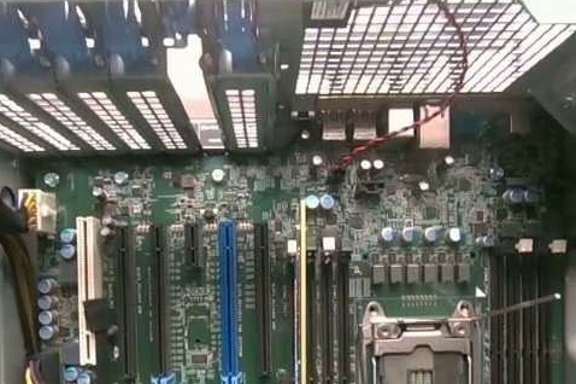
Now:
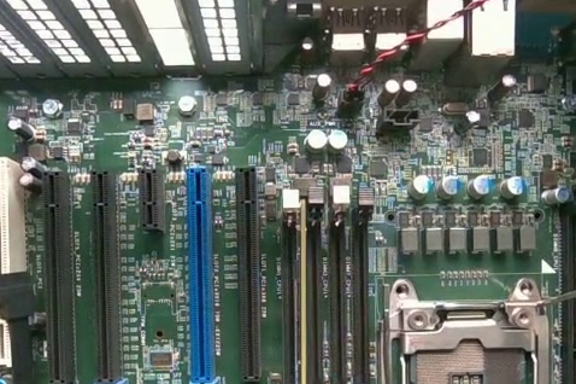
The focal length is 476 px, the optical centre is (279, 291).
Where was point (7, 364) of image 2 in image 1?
[92, 362]
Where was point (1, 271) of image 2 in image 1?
[88, 296]
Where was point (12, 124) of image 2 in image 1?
[95, 192]
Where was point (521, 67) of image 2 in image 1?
[460, 147]
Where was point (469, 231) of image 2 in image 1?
[421, 267]
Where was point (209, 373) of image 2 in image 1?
[234, 369]
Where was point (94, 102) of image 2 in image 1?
[151, 173]
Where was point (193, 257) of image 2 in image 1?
[223, 286]
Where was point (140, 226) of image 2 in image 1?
[184, 263]
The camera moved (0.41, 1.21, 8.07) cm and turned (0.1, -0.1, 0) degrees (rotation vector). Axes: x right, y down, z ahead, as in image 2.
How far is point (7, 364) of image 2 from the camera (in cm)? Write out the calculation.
Match in image 1: (92, 362)
Lens distortion: small
With the camera's turn undone = (92, 362) rotated by (-0.1, 0.1, 0) degrees = (93, 363)
Parallax in x = 93 − 7 = 86 px
Pixels from centre = 93 − 279 = -186 px
Depth = (focal length × move right − pixels from centre × move ahead) ÷ parallax = (476 × 0.41 − (-186) × 8.07) ÷ 86 = (195.16 − (-1501.02)) ÷ 86 = 1696.18 ÷ 86 = 19.7 cm
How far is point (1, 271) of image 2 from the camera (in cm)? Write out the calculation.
Match in image 1: (88, 296)
Lens distortion: small
With the camera's turn undone = (88, 296) rotated by (-0.1, 0.1, 0) degrees = (89, 297)
Parallax in x = 89 − 1 = 88 px
Pixels from centre = 89 − 279 = -190 px
Depth = (focal length × move right − pixels from centre × move ahead) ÷ parallax = (476 × 0.41 − (-190) × 8.07) ÷ 88 = (195.16 − (-1533.3)) ÷ 88 = 1728.46 ÷ 88 = 19.6 cm
